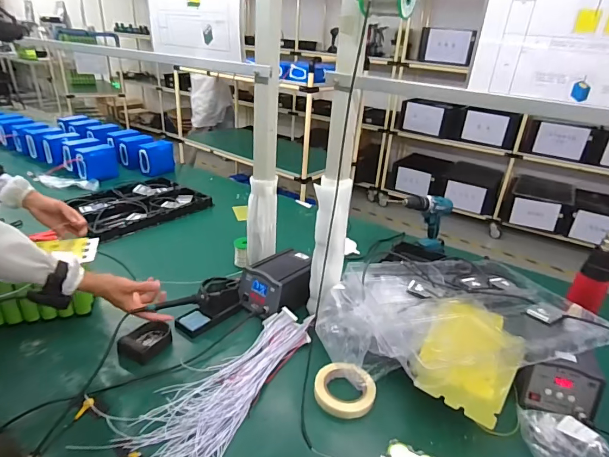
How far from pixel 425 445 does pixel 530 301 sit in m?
0.418

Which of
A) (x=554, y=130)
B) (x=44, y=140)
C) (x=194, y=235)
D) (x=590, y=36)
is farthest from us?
(x=554, y=130)

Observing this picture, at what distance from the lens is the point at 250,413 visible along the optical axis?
0.690 metres

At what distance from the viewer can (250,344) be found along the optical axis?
84.7 centimetres

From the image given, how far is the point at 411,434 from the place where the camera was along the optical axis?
69.7 centimetres

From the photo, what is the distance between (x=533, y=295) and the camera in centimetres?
93.1

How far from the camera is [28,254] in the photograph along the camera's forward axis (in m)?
0.678

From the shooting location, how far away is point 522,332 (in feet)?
2.794

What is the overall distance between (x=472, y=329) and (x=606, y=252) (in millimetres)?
416

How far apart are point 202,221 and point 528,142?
2124mm

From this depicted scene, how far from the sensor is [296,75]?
1.961 m

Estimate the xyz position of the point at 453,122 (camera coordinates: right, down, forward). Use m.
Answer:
(1.036, -0.733, 2.681)

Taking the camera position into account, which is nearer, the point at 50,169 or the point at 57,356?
the point at 57,356

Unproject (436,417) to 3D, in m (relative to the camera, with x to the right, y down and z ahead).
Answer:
(0.242, 0.347, 0.705)

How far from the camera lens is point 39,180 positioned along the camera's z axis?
1.557m

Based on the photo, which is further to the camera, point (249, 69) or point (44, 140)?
point (44, 140)

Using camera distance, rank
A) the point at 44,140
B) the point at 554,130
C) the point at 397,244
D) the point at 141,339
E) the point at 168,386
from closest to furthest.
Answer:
1. the point at 168,386
2. the point at 141,339
3. the point at 397,244
4. the point at 44,140
5. the point at 554,130

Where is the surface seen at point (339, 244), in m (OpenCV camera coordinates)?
(0.077, 0.035, 0.849)

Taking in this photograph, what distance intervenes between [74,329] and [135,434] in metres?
0.355

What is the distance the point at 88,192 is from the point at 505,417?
1.524 meters

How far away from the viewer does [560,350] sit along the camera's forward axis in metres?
0.729

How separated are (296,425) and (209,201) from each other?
991mm

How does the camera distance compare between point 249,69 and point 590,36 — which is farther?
point 249,69
